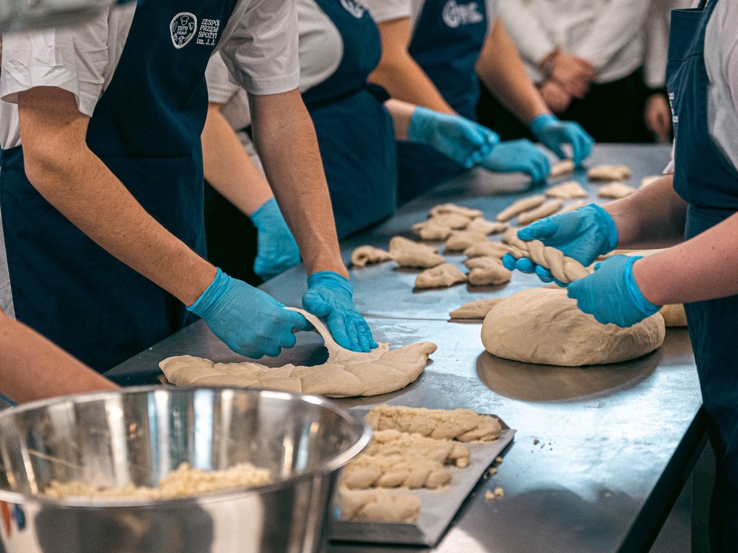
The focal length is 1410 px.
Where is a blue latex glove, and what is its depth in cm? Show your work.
Pixel: (247, 317)
Edge pixels: (200, 296), (296, 340)
Size in pixels = √((296 − 200)² + (340 − 296)²) = 106 px
Actual size ≈ 15.7 cm
Distance = focal length × actual size / size in pixels = 1410 × 15.7 / 106 = 208.8 cm
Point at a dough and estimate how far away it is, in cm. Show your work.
Pixel: (311, 378)
Edge pixels: (164, 374), (425, 366)
Size in pixels = √((425 − 164)² + (374 − 366)²) = 261 px
Actual size ≈ 38.1 cm
Distance = focal length × actual size / size in pixels = 1410 × 38.1 / 261 = 205.8 cm
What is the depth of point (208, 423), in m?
1.587
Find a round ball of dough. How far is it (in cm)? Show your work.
Pixel: (563, 331)
Edge pixels: (484, 323), (662, 341)
Size in pixels = √((662 − 484)² + (341 − 323)²) = 179 px
Actual size ≈ 27.1 cm
Distance = focal length × actual size / size in pixels = 1410 × 27.1 / 179 = 213.5 cm
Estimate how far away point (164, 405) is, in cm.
158.0
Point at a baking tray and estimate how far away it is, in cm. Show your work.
Pixel: (432, 501)
Edge pixels: (334, 540), (514, 433)
Size in pixels = √((514 − 334)² + (540 − 433)²) = 209 px
Actual size ≈ 24.6 cm
Distance = focal length × actual size / size in pixels = 1410 × 24.6 / 209 = 166.0 cm
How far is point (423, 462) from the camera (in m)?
1.728
